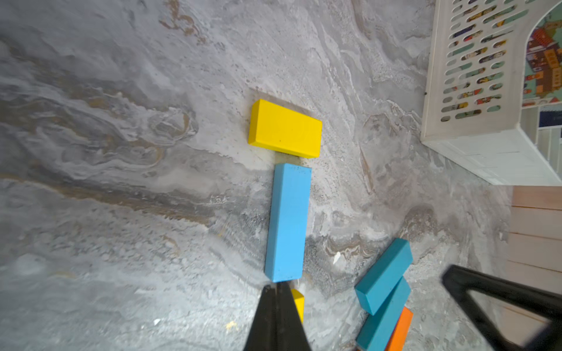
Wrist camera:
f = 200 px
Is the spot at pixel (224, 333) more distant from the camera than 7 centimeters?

yes

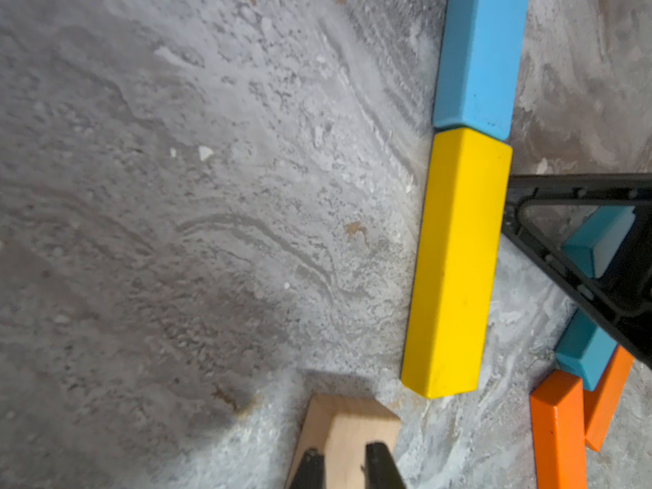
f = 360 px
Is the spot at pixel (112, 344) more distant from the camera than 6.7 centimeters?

yes

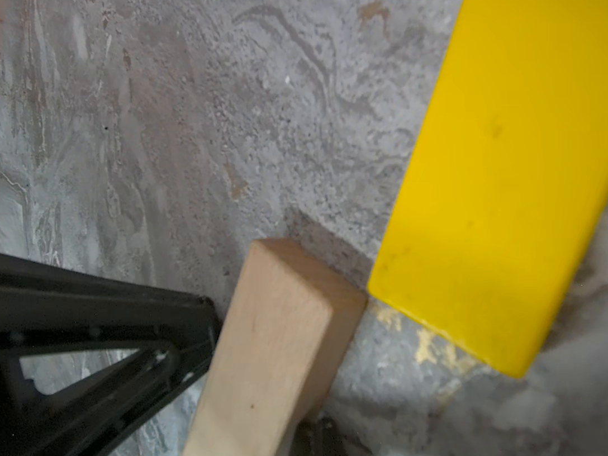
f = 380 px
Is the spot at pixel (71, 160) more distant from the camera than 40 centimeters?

no

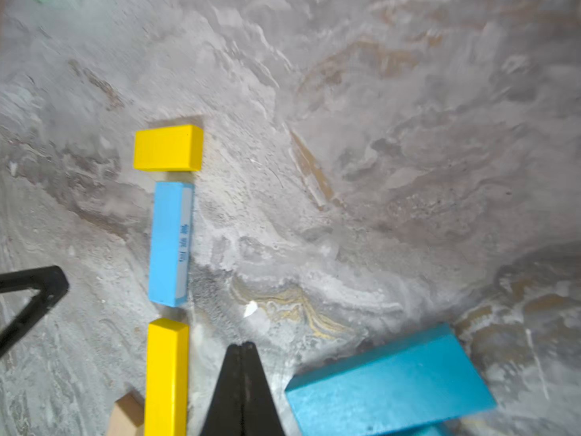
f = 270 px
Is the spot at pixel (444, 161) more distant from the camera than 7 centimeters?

yes

